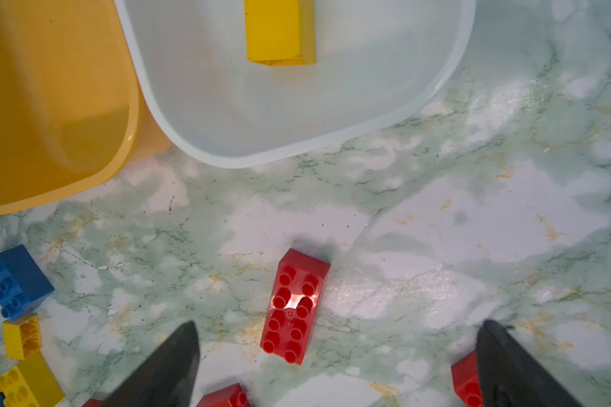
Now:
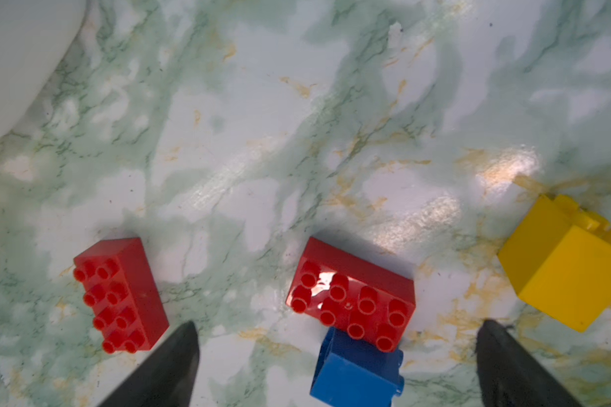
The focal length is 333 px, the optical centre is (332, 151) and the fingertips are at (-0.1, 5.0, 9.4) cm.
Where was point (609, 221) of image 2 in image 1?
out of view
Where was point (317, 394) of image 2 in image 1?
out of view
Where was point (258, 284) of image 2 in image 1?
[415, 353]
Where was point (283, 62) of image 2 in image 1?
[547, 205]
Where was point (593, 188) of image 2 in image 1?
out of view
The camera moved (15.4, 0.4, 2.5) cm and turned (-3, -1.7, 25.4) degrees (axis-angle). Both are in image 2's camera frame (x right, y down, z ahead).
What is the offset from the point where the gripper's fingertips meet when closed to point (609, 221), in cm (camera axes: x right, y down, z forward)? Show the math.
Match in image 1: out of view, so can't triangulate
Estimated depth ≈ 15.2 cm
Right of the camera ≈ 12.6 cm
Down from the camera ≈ 3.0 cm
From the fingertips = (right, down, depth) - fingertips = (12.6, 3.0, 15.2) - (-0.1, 5.0, 9.4) = (12.7, -2.0, 5.8) cm
Would the fingertips close on that exact spot? no
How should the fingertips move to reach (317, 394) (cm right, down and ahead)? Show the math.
Match in image 1: out of view, so can't triangulate
Estimated depth ≈ 17.7 cm
Right of the camera ≈ -0.9 cm
Down from the camera ≈ 12.1 cm
From the fingertips = (right, down, depth) - fingertips = (-0.9, 12.1, 17.7) - (-0.1, 5.0, 9.4) = (-0.8, 7.1, 8.3) cm
Would the fingertips close on that exact spot? no
